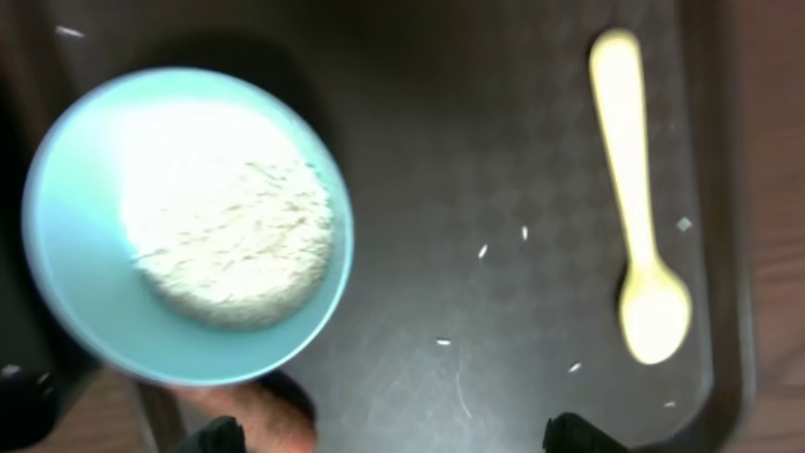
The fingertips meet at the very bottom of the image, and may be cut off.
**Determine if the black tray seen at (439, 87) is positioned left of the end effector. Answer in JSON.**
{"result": false}

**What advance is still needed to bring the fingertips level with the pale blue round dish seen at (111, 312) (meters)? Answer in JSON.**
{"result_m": 0.100}

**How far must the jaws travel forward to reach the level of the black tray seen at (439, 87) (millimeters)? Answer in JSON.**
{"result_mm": 161}

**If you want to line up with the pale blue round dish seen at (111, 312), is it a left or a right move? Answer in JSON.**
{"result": "left"}

